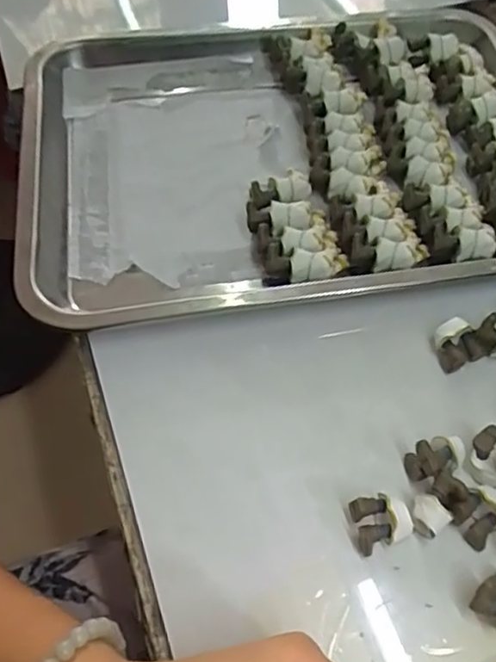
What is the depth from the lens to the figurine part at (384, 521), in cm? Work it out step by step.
Edge pixels: (355, 542), (411, 515)
Real span across the view ≈ 3.0 cm
Span in the image = √((411 − 355)² + (542 − 515)²) = 62 px
Focal length ≈ 630 px
Depth = focal length × real span ÷ span in the image = 630 × 3.0 ÷ 62 = 30.5 cm
